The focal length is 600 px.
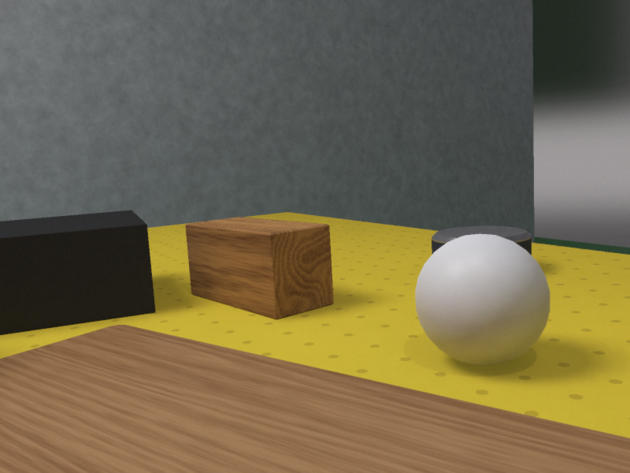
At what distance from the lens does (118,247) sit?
43.7 centimetres

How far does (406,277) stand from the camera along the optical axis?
0.521m

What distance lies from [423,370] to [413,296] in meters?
0.154

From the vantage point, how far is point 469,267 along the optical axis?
281mm

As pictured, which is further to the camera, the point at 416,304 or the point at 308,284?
the point at 308,284

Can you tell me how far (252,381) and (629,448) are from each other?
169 millimetres

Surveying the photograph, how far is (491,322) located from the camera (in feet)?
0.901

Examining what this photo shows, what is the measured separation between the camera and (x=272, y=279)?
408mm

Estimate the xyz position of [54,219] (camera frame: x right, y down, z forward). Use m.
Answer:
(-0.227, -0.015, 0.522)

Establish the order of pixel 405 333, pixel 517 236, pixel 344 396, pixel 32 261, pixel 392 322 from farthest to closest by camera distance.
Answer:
pixel 517 236 → pixel 32 261 → pixel 392 322 → pixel 405 333 → pixel 344 396

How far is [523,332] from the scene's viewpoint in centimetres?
27.8

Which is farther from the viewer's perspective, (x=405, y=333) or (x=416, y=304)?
(x=405, y=333)

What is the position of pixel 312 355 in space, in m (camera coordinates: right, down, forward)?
(-0.002, 0.067, 0.336)

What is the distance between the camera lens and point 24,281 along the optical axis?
1.367 feet

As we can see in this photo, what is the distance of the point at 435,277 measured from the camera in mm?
291

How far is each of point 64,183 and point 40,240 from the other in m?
2.278

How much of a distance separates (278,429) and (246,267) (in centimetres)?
19.5
